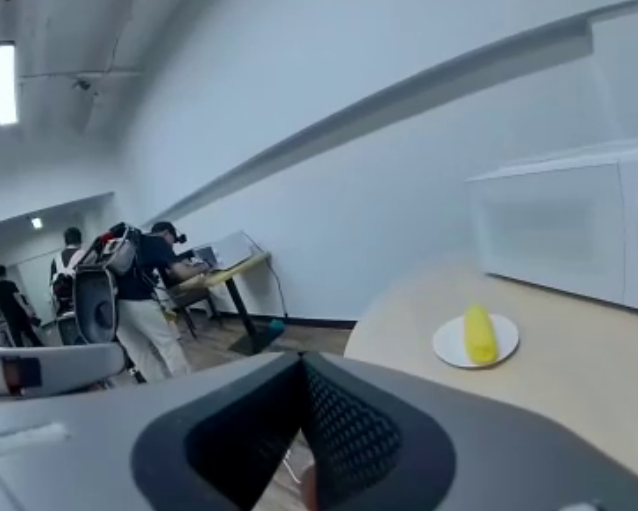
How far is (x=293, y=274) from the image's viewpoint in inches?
87.24

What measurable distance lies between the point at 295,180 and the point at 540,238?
1.627 meters

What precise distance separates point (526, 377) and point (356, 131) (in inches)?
58.27

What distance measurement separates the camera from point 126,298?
1358 mm

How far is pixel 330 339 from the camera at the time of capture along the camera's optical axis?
2028 mm

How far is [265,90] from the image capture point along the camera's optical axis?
4.982 feet

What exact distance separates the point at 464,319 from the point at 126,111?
4.059 meters

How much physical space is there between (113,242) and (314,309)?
5.132 feet

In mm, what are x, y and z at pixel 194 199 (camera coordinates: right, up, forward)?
(-1343, 583, 2649)

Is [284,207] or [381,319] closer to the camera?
[381,319]

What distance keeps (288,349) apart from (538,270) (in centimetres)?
186.7

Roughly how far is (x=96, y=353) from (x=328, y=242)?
1765mm

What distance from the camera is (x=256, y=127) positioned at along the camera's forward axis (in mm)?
1669

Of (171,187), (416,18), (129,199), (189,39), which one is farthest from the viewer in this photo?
(129,199)

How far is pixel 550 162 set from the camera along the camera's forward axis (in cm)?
38.5

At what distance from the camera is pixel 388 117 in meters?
1.346

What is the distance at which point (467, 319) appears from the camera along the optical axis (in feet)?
1.546

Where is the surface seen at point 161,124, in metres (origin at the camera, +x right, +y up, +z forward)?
(-1.642, 1.337, 2.288)

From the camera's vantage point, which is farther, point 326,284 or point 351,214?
point 326,284

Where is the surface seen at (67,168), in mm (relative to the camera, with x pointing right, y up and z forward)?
(-3538, 1136, 2723)

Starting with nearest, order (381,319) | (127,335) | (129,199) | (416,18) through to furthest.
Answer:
(381,319), (416,18), (127,335), (129,199)

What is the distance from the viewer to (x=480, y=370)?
38.6 cm

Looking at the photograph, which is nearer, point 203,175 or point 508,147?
point 508,147
